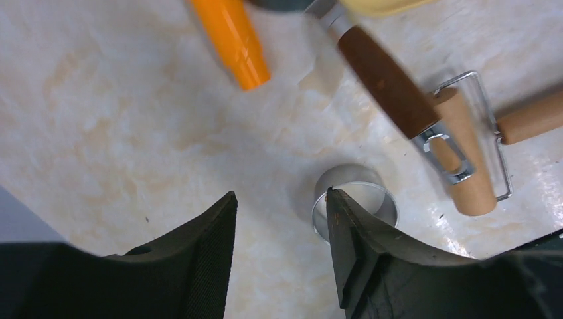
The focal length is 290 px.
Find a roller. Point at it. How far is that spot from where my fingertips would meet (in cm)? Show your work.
Where the fingertips would meet: pixel (286, 196), depth ≈ 14.9 cm
Roller: pixel (536, 119), depth ≈ 20.7 cm
Ahead = object depth - fingertip depth = 20.7 - 14.9 = 5.8 cm
Right of the fingertips ≈ 18.3 cm
Down from the fingertips ≈ -4.9 cm
Straight-line distance = √(ahead² + right² + down²) = √(5.8² + 18.3² + (-4.9)²) = 19.8 cm
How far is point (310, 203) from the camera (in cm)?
27.2
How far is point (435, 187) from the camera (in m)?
0.256
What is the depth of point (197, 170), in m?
0.267
